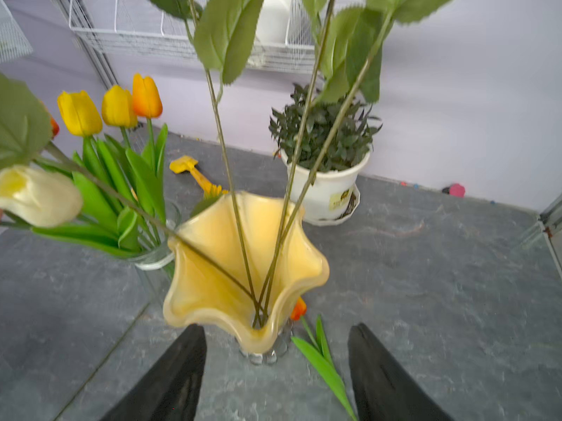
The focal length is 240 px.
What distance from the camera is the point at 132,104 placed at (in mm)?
271

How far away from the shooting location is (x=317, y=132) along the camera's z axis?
0.393 meters

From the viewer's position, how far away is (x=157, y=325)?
0.393 m

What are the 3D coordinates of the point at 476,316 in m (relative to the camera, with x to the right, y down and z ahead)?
(0.312, 0.159, 0.392)

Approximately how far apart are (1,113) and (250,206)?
188mm

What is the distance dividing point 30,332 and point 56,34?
0.666 meters

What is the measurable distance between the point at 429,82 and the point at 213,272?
48.6cm

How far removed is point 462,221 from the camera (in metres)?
0.511

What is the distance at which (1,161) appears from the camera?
13.6cm

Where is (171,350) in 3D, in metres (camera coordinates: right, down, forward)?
(-0.036, 0.042, 0.077)

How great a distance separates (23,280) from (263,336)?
1.853 feet

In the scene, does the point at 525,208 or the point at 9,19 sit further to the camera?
the point at 525,208

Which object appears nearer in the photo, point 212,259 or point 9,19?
point 212,259

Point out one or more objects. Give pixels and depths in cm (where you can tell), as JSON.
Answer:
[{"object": "pale-yellow vase", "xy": [264, 228], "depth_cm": 26.6}, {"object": "orange tulip", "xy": [298, 307]}]

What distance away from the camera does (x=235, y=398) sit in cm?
33.1

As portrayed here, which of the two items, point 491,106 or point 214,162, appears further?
point 214,162

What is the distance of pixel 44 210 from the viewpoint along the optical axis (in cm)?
14.4

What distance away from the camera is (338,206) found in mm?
477
